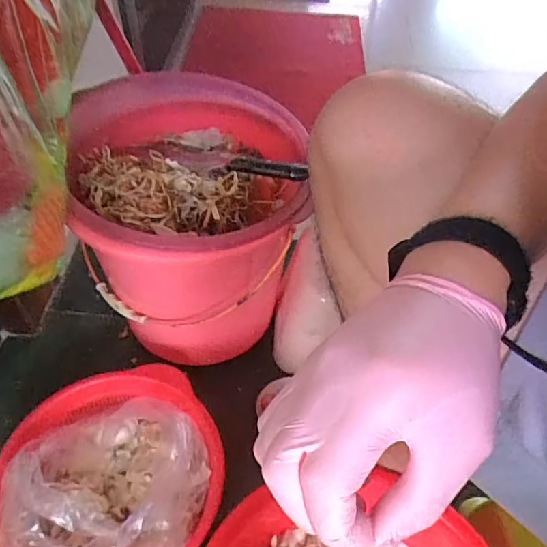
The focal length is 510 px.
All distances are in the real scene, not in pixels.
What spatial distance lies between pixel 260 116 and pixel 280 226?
0.234 metres

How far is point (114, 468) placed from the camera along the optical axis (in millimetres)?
690

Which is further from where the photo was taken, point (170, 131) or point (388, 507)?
point (170, 131)

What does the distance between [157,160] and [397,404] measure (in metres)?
0.512

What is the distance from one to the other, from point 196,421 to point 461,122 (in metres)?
0.470

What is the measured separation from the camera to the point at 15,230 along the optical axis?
1.320 feet

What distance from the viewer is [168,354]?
0.805 metres

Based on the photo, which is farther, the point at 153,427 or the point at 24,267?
the point at 153,427

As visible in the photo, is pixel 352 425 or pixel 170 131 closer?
pixel 352 425

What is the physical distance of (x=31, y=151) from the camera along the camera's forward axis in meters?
0.399

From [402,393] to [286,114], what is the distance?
1.888 ft

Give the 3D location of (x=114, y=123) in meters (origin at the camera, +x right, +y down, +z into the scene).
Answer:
(-0.248, -0.234, 0.792)

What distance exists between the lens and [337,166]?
0.412 m

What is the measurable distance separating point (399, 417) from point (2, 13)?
0.381m

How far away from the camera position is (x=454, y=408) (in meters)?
0.201

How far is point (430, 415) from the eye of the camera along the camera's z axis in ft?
0.643

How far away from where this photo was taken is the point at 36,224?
422mm

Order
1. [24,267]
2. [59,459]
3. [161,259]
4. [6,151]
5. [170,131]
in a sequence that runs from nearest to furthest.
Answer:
[6,151]
[24,267]
[161,259]
[59,459]
[170,131]

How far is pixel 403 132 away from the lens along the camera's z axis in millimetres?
394

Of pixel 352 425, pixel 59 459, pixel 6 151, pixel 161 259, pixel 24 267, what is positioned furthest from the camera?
pixel 59 459

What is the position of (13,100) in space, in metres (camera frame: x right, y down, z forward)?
(-0.193, -0.129, 0.378)

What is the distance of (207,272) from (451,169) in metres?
0.310

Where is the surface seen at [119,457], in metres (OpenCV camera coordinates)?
(-0.209, 0.250, 0.692)
